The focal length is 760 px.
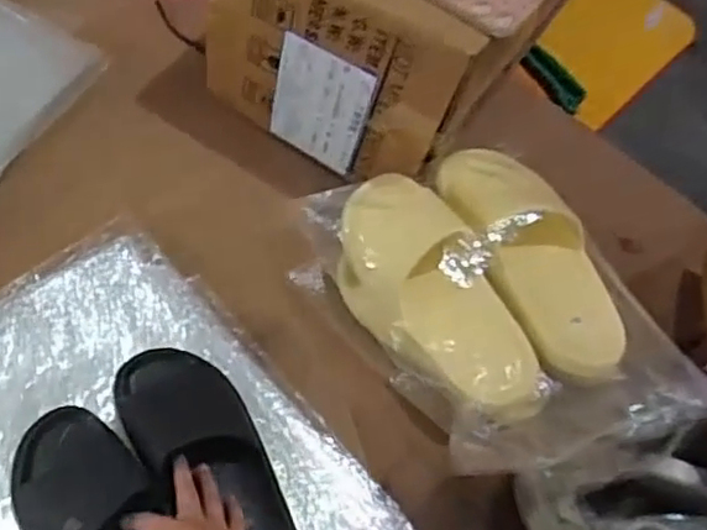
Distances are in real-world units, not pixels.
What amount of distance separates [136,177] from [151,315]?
21.3cm

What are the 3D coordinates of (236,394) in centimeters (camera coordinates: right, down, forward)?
(-11.1, 12.2, 70.1)

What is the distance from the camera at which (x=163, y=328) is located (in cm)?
72.3

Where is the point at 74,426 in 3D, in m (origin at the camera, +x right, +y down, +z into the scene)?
(-0.246, 0.144, 0.630)

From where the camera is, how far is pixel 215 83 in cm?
86.8

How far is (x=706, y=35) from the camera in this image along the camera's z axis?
213.6 centimetres

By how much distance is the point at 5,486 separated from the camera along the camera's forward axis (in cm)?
61.4

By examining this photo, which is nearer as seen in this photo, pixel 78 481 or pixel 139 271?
pixel 78 481

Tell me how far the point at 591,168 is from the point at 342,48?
0.346 meters

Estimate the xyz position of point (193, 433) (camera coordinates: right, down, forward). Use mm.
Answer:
(-142, 150, 652)

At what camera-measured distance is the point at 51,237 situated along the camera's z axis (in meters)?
0.789

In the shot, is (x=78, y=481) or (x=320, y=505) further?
(x=320, y=505)

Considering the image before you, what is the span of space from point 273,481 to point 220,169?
388mm

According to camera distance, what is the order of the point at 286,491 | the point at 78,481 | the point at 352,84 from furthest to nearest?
the point at 352,84 → the point at 286,491 → the point at 78,481

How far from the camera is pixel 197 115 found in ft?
2.894

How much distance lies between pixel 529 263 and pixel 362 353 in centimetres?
18.8

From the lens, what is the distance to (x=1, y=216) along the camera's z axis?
749mm

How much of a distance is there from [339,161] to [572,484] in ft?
1.308

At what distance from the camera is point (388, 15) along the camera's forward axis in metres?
0.697

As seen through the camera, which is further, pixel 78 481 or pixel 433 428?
pixel 433 428

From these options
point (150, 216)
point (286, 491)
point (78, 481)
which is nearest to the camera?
point (78, 481)

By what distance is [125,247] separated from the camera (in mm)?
761

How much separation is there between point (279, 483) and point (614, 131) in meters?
1.952
